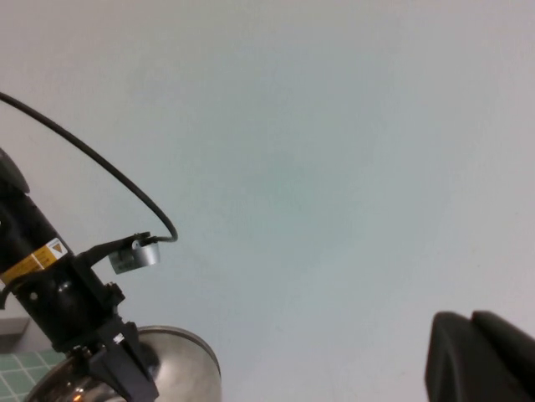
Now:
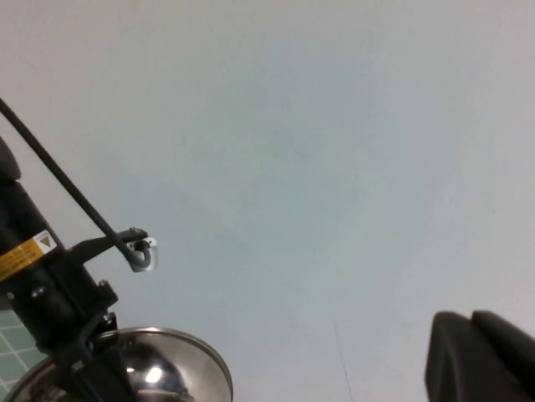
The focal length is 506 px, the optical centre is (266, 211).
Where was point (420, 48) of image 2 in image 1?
[408, 112]
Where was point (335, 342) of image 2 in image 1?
[329, 391]
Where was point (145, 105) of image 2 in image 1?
[151, 158]
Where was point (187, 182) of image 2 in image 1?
[188, 231]
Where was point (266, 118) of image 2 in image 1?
[264, 172]
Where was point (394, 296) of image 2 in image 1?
[386, 346]
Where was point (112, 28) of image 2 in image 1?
[123, 87]
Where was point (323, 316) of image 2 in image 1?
[317, 364]
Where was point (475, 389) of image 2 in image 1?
on the gripper
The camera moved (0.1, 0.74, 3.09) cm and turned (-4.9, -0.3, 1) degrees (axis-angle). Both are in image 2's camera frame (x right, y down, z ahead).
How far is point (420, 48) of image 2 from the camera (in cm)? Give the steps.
In image 1: (408, 112)
Lens distortion: small
With the camera's turn undone = (408, 112) rotated by (4.9, 0.3, -1) degrees = (412, 63)
Parallax in y = 63 - 48 = 15 px
Pixels from centre = 63 - 211 = -148 px
Depth = (focal length * move down - pixels from centre * move ahead) / parallax = (506 * 0.74 - (-148) * 3.09) / 15 = (374.44 - (-457.32)) / 15 = 831.76 / 15 = 55.5 cm
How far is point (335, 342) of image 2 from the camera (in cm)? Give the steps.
In image 1: (329, 391)
Lens distortion: small
With the camera's turn undone = (329, 391) rotated by (4.9, 0.3, -1) degrees = (333, 343)
Parallax in x = 333 - 335 = -2 px, too small to triangulate
Depth by eye ≈ 62.8 cm
